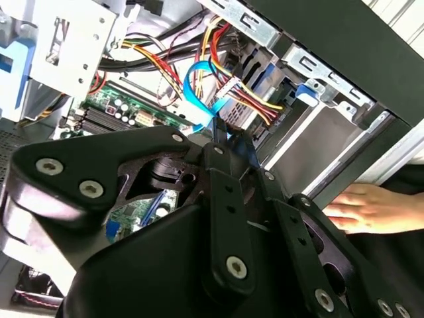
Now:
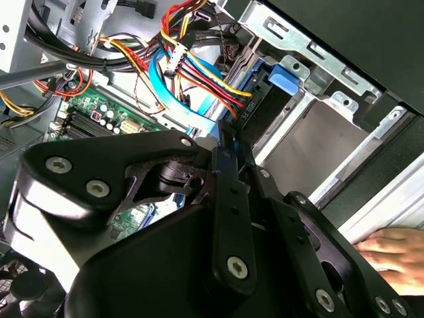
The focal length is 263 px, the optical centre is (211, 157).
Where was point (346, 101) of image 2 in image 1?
[348, 107]
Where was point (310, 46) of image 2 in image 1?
[330, 75]
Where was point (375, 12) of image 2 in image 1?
[377, 53]
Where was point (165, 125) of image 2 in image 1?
[174, 113]
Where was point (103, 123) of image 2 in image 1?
[118, 116]
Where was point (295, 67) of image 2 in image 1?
[315, 86]
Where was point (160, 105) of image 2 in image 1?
[173, 97]
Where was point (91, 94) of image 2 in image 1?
[103, 89]
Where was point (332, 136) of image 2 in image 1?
[326, 122]
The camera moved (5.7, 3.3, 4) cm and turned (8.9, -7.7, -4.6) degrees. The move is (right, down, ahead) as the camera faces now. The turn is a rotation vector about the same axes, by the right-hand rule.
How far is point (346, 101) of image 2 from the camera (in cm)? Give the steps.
Same point in image 1: (348, 107)
Lens distortion: small
With the camera's turn undone = (348, 107) rotated by (-8.9, 7.7, 4.6) degrees = (396, 159)
Disparity in y = 159 − 101 = 58 px
Pixels from centre = 159 − 157 = 2 px
Depth = (focal length × move down − pixels from centre × move ahead) / disparity = (263 × 3.3 − 2 × 4) / 58 = (867.9 − 8) / 58 = 859.9 / 58 = 14.8 cm
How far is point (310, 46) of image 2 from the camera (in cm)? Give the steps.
Same point in image 1: (330, 75)
Lens distortion: small
With the camera's turn undone = (330, 75) rotated by (-8.9, 7.7, 4.6) degrees = (376, 125)
Disparity in y = 125 − 46 = 79 px
Pixels from centre = 125 − 157 = -32 px
Depth = (focal length × move down − pixels from centre × move ahead) / disparity = (263 × 3.3 − (-32) × 4) / 79 = (867.9 − (-128)) / 79 = 995.9 / 79 = 12.6 cm
